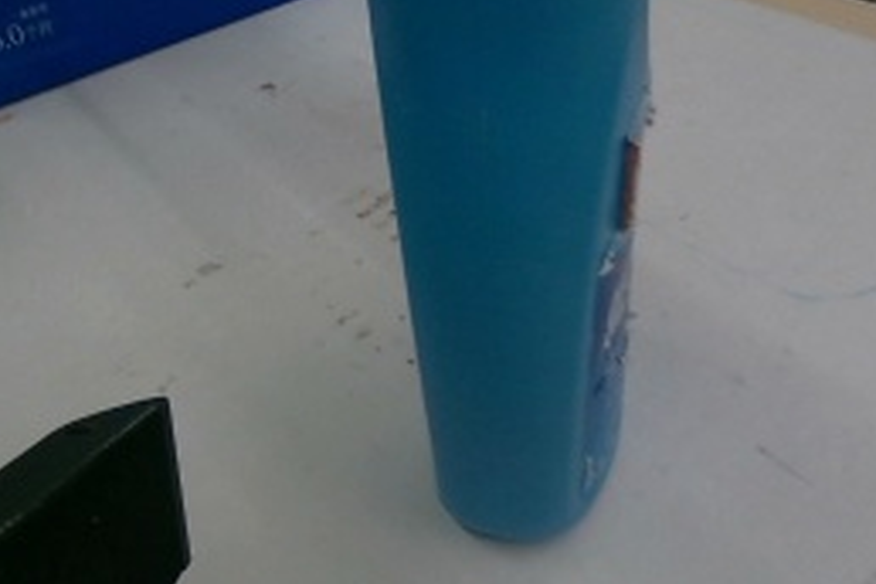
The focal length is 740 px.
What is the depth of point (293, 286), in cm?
27.5
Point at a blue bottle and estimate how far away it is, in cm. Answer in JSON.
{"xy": [514, 62], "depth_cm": 10.7}
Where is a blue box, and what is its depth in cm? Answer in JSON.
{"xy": [28, 32], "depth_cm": 36.9}
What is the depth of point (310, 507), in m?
0.21
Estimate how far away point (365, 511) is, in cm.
20.9
